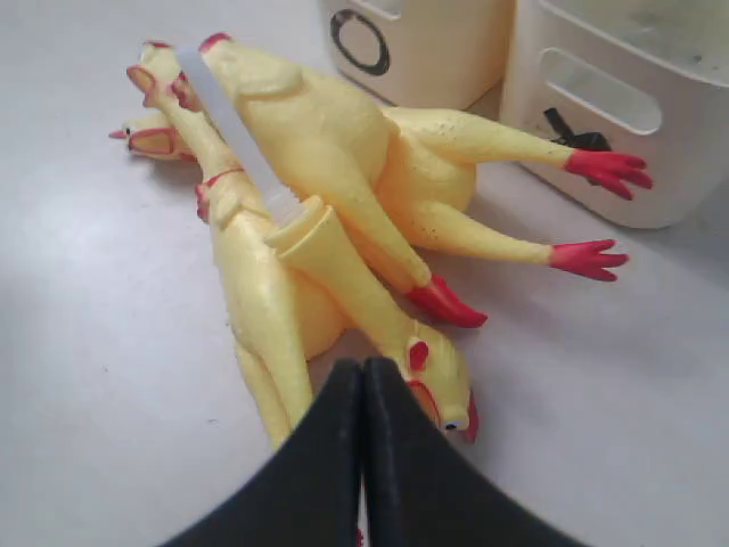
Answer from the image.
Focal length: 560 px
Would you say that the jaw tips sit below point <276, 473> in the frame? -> No.
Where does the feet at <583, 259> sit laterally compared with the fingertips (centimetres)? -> Lining my fingers up with the feet at <583, 259> takes a sideways move of 12.8 cm right.
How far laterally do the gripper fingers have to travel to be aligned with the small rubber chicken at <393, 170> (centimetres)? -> The TCP must translate sideways to align with the small rubber chicken at <393, 170>, by 2.3 cm right.
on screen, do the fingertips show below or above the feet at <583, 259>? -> In the shot, the fingertips are below the feet at <583, 259>.
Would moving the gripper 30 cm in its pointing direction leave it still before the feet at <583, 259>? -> no
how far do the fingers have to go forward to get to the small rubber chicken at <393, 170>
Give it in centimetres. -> To be level with the small rubber chicken at <393, 170>, the gripper must still advance 24.8 cm.
